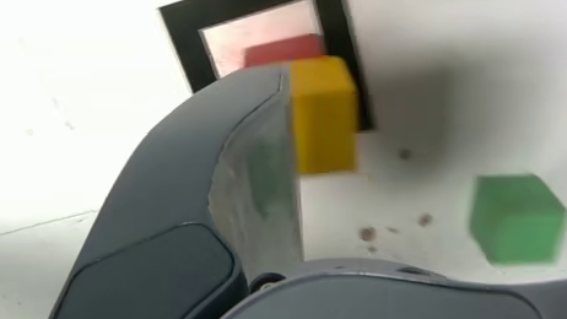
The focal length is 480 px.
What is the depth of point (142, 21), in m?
0.256
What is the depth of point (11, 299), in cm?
34.1
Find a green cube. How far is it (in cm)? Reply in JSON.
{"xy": [517, 219], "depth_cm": 27.2}
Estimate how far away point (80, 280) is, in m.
0.069
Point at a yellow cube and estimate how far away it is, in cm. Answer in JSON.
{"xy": [320, 82], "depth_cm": 20.0}
